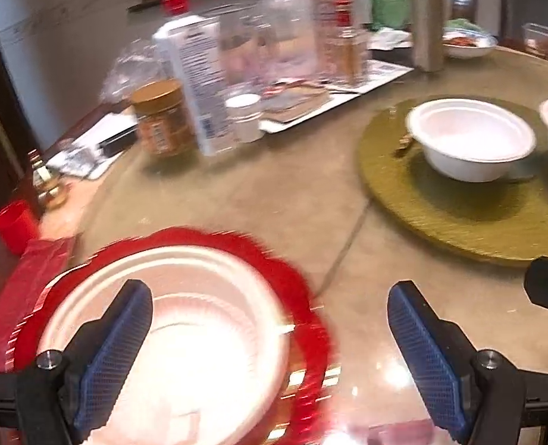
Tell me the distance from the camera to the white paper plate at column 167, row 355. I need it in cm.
21.9
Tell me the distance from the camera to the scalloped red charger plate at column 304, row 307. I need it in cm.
19.5
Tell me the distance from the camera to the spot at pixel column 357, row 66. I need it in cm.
49.9
